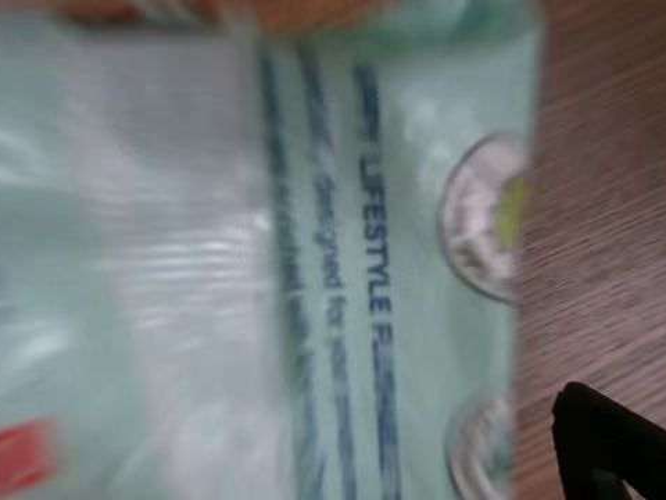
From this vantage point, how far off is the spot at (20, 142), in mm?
130 mm
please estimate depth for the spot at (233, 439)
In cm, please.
15.1 cm
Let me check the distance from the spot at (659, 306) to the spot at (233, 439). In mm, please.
161 mm
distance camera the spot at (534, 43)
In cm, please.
14.7 cm
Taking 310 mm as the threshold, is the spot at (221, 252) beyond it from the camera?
no
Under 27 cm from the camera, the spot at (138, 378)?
yes
